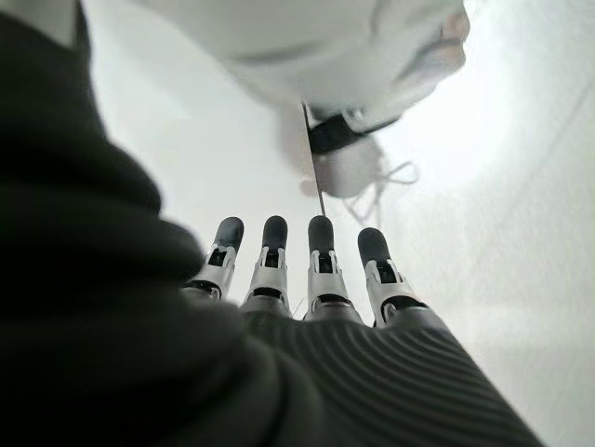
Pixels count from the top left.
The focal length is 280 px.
distance camera the surface at (x=494, y=27)
In cm, please.
=> Estimated at 44.1 cm.
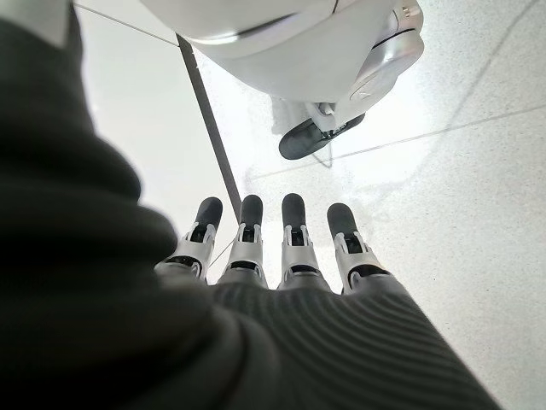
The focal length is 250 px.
distance camera the surface at (x=397, y=213)
In cm, please.
=> Estimated at 57.8 cm.
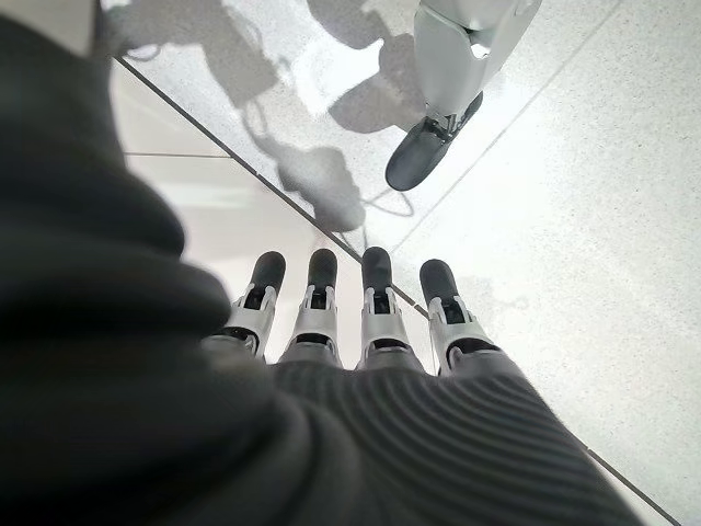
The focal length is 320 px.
distance camera the surface at (x=338, y=147)
In cm, please.
=> Estimated at 55.2 cm.
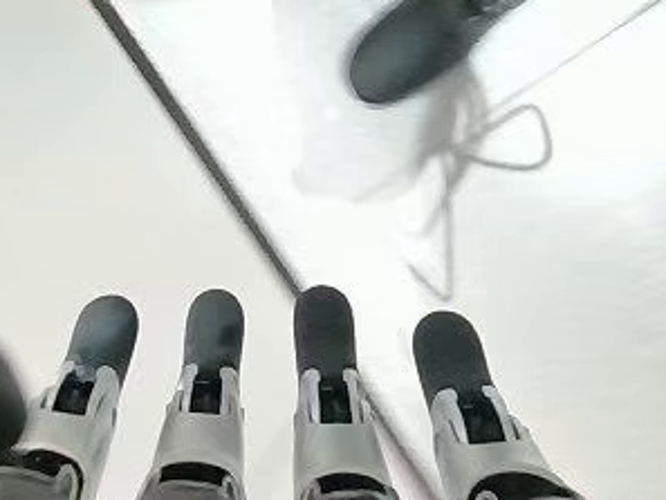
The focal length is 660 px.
distance camera the surface at (x=346, y=478)
In cm, please.
=> Estimated at 9.8 cm.
